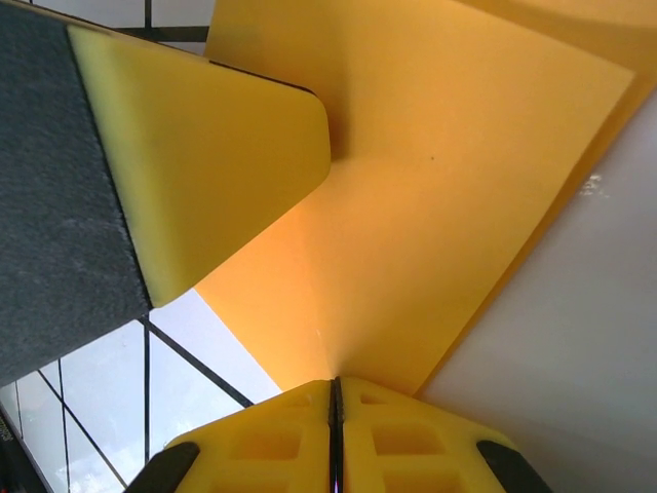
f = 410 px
Does point (378, 162) appear deeper in the image than point (158, 70)? Answer yes or no.
yes

Distance of point (471, 212) from the lens? Give it in cm.
The camera is 7.0 cm from point (471, 212).

Point (320, 173) — depth? Give it in cm.
It's roughly 7.3 cm from the lens.

Which one is more in the foreground, point (388, 220) or point (51, 197)?
That's point (51, 197).

Find the distance between point (455, 92) and the camera. Give it in cm.
6.8 cm.

need distance point (471, 212) to point (455, 92)
Give it in cm.
Somewhere around 2.0 cm.

